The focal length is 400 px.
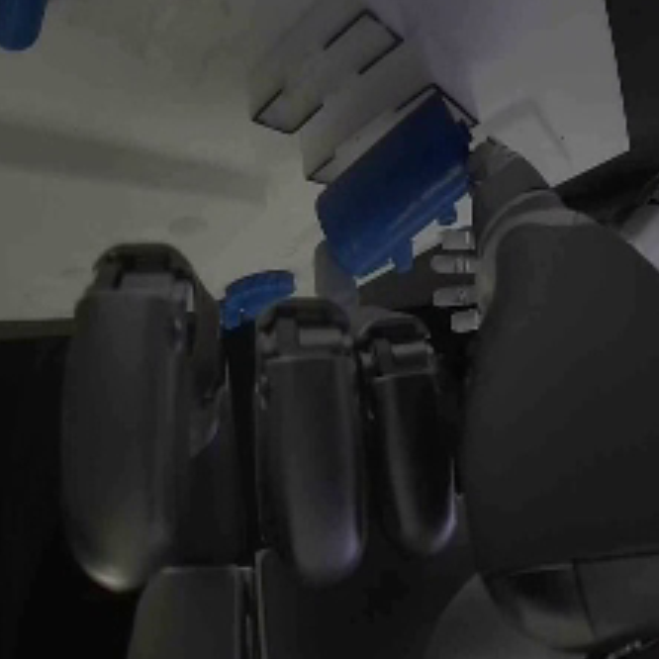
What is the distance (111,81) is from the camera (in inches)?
4.60

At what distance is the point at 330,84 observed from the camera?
0.12 m

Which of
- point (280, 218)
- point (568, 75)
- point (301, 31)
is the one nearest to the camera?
point (301, 31)

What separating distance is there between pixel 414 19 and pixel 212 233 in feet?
0.45

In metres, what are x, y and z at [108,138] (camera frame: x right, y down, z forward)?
(-0.089, -0.054, 0.141)

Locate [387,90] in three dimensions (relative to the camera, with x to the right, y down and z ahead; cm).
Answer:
(1.8, -6.6, 12.8)

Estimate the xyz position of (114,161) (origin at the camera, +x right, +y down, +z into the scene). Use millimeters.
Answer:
(-88, -49, 147)

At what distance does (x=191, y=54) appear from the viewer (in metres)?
0.12

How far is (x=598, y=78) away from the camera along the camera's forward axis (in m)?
0.16

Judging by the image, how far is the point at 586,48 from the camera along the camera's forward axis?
0.14 meters

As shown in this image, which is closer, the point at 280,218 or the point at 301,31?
the point at 301,31

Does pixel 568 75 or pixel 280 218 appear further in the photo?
pixel 280 218

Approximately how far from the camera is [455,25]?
121 mm

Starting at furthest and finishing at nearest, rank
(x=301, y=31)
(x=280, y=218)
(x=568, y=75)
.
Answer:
1. (x=280, y=218)
2. (x=568, y=75)
3. (x=301, y=31)

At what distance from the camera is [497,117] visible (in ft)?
0.59

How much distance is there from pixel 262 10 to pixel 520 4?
9.2 centimetres

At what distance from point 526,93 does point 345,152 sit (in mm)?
97

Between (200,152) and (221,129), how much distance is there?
0.054 feet

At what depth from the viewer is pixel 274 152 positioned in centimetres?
18.0

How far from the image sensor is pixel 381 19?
10.0 centimetres

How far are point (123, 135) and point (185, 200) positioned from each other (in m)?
0.04

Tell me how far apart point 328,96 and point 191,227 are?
10.2 centimetres
